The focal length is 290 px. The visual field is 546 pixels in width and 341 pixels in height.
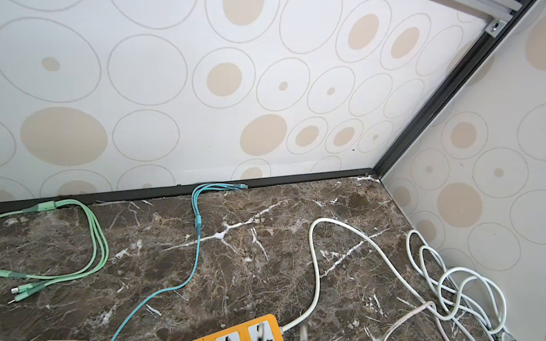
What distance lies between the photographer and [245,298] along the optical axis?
18.32 inches

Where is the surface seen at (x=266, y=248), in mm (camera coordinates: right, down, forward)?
(-13, 142, 541)

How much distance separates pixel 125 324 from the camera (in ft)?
1.260

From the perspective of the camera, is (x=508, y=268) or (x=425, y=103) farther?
(x=425, y=103)

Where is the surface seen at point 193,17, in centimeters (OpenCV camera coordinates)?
(-10.3, -18.4, 39.2)

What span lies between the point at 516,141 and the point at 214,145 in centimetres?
62.3

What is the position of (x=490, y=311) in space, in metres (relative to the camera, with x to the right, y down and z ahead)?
(0.502, 0.305, 0.632)

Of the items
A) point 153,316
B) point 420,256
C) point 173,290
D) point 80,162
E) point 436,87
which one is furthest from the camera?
point 436,87

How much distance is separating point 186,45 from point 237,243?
0.314 m

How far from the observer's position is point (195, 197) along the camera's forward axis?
1.827ft

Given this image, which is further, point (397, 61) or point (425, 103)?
point (425, 103)

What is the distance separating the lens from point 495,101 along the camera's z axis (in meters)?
0.634

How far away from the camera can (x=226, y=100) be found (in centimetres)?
50.6

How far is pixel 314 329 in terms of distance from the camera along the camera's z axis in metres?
0.469

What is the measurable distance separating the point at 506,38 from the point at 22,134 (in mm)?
881

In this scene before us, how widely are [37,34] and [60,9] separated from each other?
3.9 centimetres

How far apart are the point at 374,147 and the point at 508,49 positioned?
0.333 meters

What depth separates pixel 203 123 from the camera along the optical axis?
1.713 feet

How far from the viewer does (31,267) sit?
0.392m

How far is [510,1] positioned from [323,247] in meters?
0.550

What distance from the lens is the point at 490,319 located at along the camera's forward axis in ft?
2.039

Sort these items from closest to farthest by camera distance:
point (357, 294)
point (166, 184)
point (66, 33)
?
point (66, 33) → point (357, 294) → point (166, 184)

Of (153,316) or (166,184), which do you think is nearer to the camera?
(153,316)
